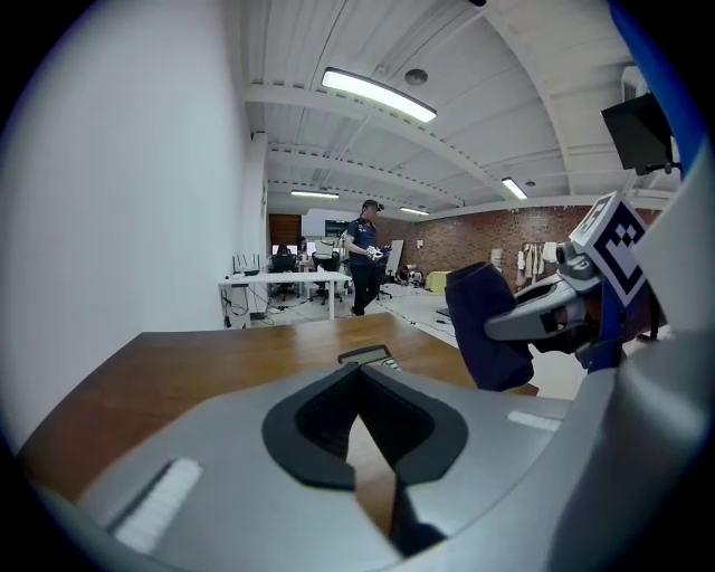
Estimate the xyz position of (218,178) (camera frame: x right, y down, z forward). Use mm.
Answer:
(-1163, -892, 1039)

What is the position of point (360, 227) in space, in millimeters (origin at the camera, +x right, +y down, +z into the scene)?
(42, -668, 1926)

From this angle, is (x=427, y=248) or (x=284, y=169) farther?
(x=427, y=248)

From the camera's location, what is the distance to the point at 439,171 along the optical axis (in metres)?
3.09

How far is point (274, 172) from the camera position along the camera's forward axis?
128.34 inches

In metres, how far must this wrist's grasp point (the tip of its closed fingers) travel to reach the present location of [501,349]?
0.15

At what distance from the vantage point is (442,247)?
17.222 feet

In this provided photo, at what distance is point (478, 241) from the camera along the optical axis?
418.9 centimetres

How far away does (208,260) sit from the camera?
102.4 cm

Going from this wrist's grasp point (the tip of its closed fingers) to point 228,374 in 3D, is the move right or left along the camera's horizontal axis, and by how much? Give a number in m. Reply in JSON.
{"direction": "left", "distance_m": 0.288}

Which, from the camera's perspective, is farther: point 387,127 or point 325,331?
point 387,127

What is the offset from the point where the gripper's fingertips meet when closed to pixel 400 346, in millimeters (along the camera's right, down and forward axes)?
(117, 127, 346)

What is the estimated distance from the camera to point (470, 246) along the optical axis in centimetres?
440.1

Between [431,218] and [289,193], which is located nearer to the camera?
[289,193]

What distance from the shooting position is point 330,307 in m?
1.91

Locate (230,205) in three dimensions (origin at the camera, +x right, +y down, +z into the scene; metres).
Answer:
(-1.343, -0.843, 1.455)

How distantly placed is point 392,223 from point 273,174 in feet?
15.97

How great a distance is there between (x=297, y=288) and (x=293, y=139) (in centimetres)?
320.2

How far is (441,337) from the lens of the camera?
6.667 ft

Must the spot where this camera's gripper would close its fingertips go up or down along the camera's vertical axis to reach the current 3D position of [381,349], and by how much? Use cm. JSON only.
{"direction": "down", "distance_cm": 9.6}

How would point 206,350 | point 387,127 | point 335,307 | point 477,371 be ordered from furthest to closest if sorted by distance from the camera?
1. point 335,307
2. point 387,127
3. point 206,350
4. point 477,371

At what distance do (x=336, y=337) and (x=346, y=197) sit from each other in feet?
16.20

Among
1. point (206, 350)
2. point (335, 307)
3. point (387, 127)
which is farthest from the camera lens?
point (335, 307)

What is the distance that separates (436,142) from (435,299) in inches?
125.48

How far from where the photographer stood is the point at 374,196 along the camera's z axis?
15.633 ft

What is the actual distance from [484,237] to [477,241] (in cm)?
23.5

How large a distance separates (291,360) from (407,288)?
188.29 inches
